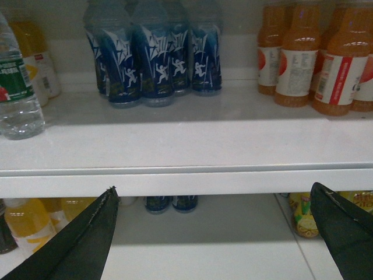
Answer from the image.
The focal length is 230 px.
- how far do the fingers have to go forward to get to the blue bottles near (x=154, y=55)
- About 369 mm
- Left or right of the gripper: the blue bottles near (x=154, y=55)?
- Left
